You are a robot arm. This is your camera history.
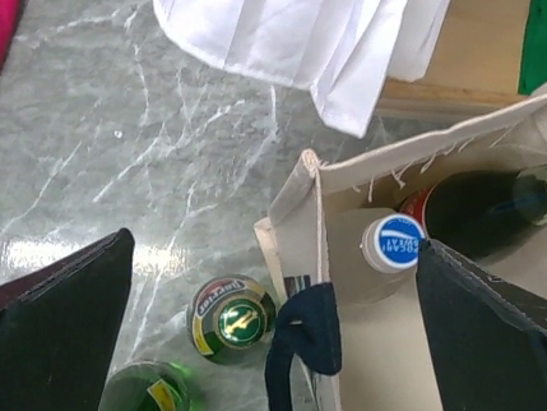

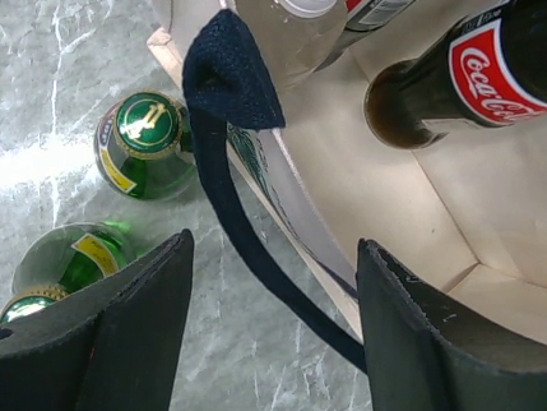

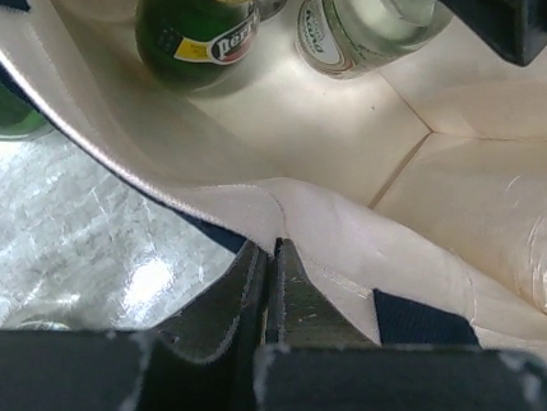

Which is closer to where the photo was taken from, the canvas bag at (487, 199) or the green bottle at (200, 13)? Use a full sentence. Between the canvas bag at (487, 199) and the green bottle at (200, 13), the one closer to the camera is the green bottle.
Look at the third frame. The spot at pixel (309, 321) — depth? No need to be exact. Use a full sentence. The spot at pixel (309, 321) lies at roughly 85 mm from the camera.
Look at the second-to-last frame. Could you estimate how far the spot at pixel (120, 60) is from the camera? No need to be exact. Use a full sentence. The spot at pixel (120, 60) has a depth from the camera of 380 mm.
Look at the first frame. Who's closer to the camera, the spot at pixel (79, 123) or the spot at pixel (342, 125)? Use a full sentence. The nearer to the camera, of the spot at pixel (79, 123) and the spot at pixel (342, 125), is the spot at pixel (342, 125).
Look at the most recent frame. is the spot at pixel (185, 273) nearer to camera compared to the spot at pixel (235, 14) No.
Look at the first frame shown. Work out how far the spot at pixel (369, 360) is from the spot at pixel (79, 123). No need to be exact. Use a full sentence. The Euclidean distance from the spot at pixel (369, 360) to the spot at pixel (79, 123) measures 345 mm.
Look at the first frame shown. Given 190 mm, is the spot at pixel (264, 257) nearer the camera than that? No.
